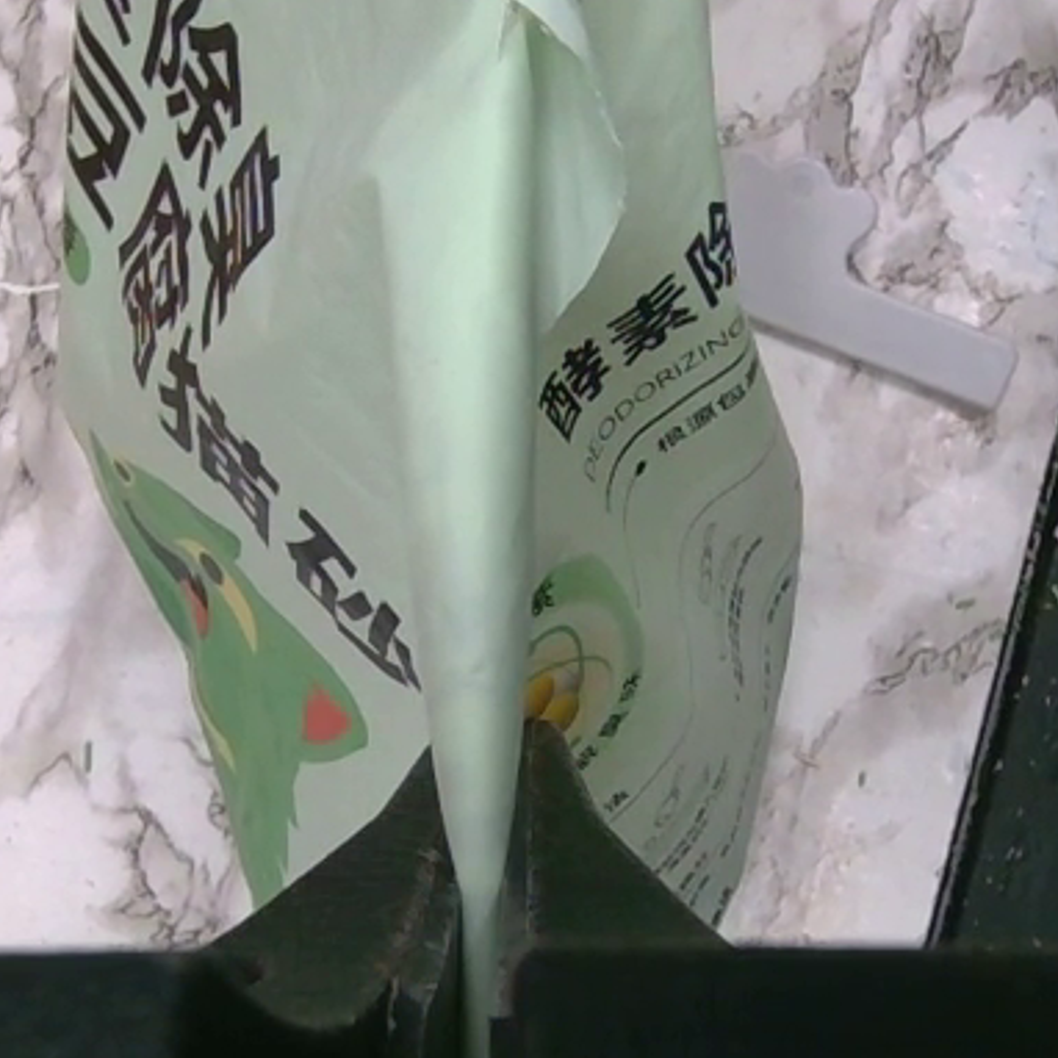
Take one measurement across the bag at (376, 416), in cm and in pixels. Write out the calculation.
True size ≈ 13.2 cm
Edge pixels: (70, 416), (776, 416)
Apparent size = 776 - 70 = 706 px
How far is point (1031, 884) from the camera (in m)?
0.34
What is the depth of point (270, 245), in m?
0.15
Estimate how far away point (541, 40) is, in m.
0.11
